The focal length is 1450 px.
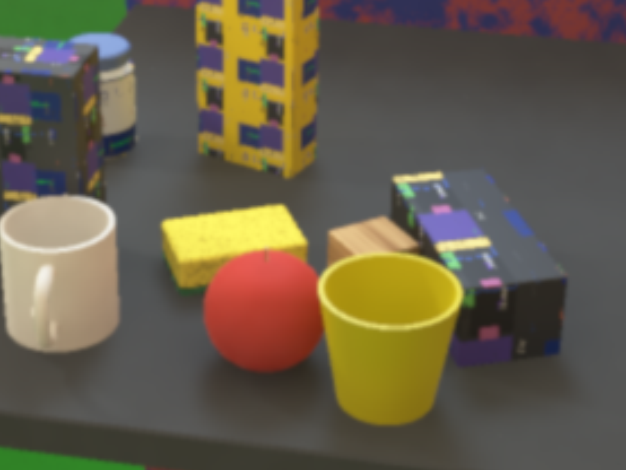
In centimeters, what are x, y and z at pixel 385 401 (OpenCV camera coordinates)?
(4.5, 10.4, 91.6)

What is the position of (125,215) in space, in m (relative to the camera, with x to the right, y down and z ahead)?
(-0.150, -0.015, 1.161)

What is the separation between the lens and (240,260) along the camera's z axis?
0.958 meters

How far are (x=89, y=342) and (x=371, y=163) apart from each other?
13.75 inches

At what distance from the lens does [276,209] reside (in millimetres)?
1111

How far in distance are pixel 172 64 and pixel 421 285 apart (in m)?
0.562

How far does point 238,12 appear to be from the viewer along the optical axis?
3.853 feet

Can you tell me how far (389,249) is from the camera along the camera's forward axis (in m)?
1.027

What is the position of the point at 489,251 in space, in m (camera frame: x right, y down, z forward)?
(0.121, 0.012, 0.996)

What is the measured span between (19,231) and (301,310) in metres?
0.218

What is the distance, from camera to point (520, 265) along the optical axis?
0.981 metres

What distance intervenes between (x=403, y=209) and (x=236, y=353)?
0.194 meters

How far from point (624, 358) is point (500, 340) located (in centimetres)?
9.0

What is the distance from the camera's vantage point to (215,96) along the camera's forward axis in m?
1.224

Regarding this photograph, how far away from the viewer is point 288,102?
1189 millimetres

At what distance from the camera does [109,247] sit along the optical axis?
98.4 centimetres

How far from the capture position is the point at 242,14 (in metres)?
1.173
